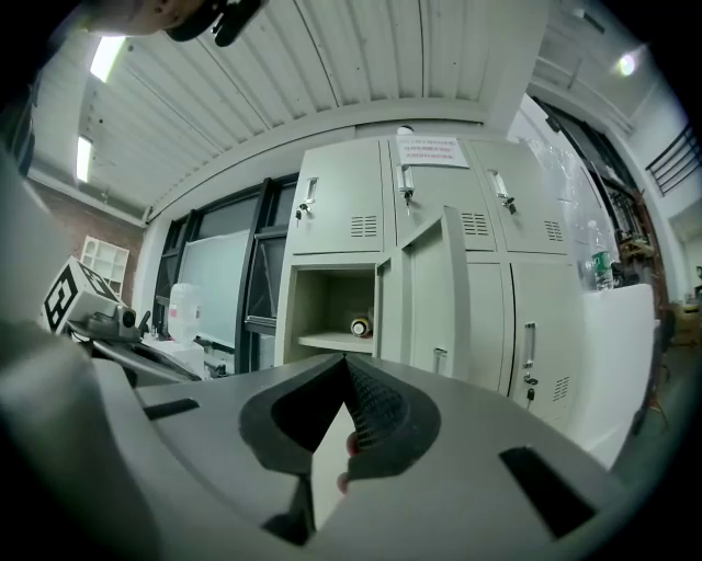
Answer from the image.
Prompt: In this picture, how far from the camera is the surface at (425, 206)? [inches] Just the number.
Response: 15.3

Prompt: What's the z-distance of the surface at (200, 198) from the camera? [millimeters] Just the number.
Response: 1851

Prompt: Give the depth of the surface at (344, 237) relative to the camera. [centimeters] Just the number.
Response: 43.4

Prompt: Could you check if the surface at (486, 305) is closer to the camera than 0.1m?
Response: no

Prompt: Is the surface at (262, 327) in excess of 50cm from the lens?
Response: yes

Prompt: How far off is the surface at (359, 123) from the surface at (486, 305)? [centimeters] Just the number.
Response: 156.7

